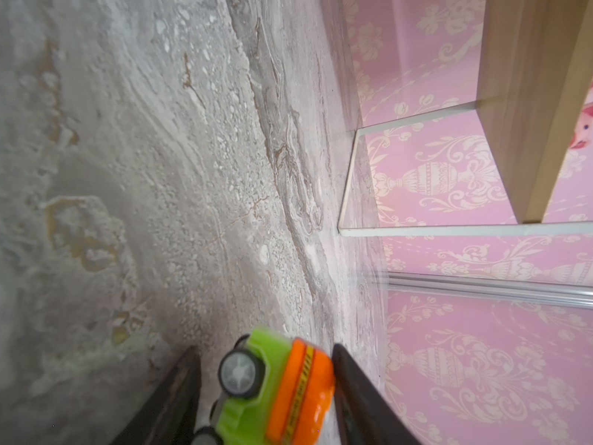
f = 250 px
**How far sideways must you move the gripper to be aligned with the orange-and-green toy truck at column 275, row 374?**
0.4 cm to the right.

